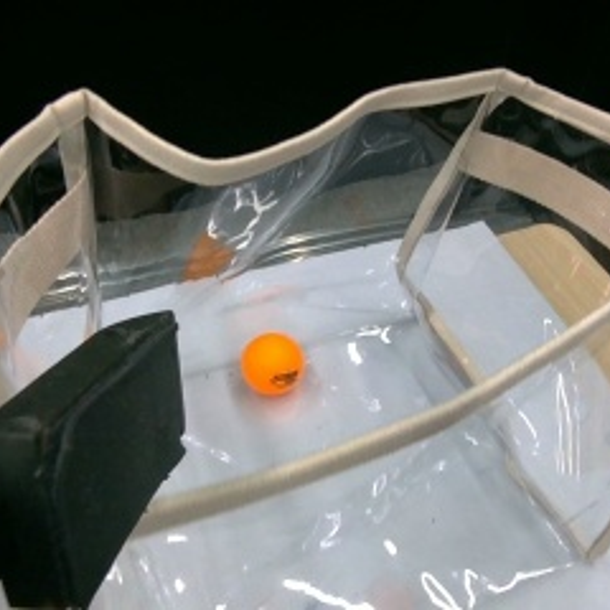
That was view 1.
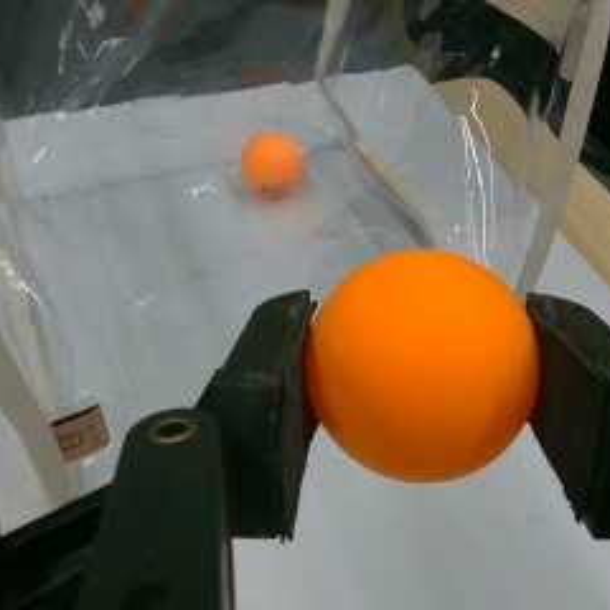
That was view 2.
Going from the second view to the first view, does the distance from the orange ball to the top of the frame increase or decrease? increase
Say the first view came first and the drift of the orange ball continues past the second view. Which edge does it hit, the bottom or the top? the top
